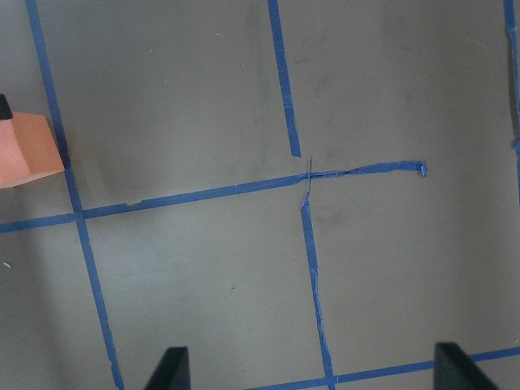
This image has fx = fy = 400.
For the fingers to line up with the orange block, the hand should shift 25.0 centimetres left.
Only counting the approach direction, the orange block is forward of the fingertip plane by 22.7 centimetres.
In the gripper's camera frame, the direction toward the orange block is up.
